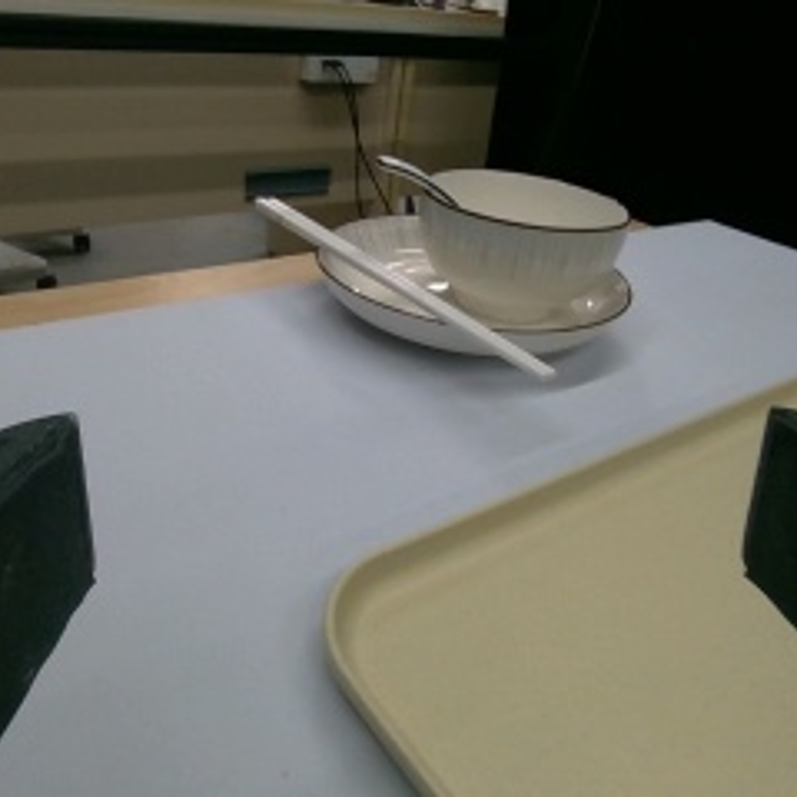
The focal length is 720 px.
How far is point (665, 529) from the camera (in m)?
0.265
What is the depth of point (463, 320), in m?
0.322
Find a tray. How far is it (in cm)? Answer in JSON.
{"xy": [569, 659], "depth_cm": 20.9}
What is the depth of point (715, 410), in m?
0.322
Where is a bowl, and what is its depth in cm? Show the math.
Location: (526, 244)
Opposite edges: (421, 214), (610, 277)
Span in pixels = sqrt((610 - 421)**2 + (277 - 214)**2) = 199 px
Physical span ~ 10.5 cm
Depth = focal length * physical span / span in pixels = 720 * 10.5 / 199 = 38.0 cm
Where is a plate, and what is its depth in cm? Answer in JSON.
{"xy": [383, 237], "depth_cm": 46.7}
